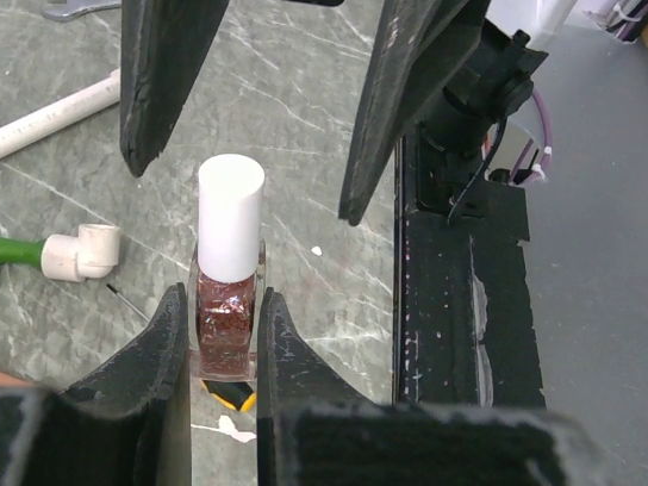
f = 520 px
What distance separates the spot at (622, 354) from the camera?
48.7 centimeters
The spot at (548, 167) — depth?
58.8 centimeters
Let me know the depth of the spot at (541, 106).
63.0 centimeters
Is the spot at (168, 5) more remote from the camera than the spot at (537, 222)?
nope
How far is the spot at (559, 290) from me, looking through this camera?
50.9 centimeters
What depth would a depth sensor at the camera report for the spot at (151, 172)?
49.2 centimeters
